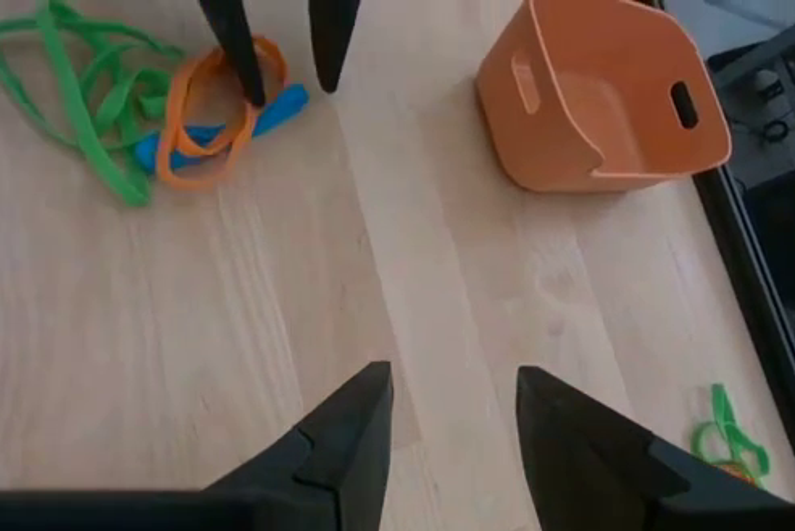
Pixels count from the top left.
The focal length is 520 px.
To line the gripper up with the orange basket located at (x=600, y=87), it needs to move 0.124 m right.
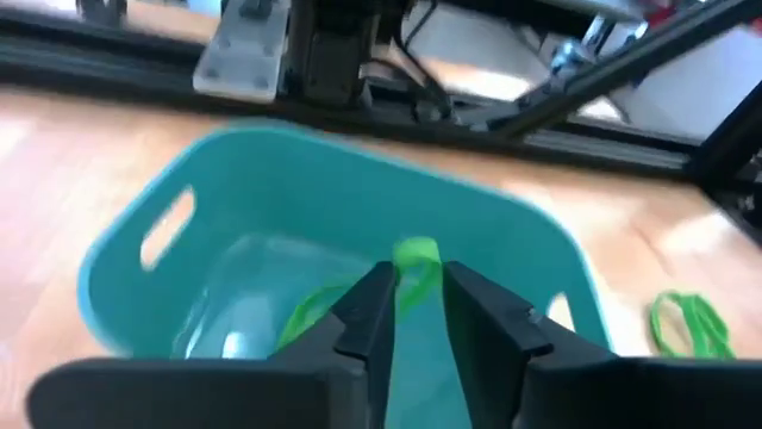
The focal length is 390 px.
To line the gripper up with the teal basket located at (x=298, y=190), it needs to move 0.049 m left.
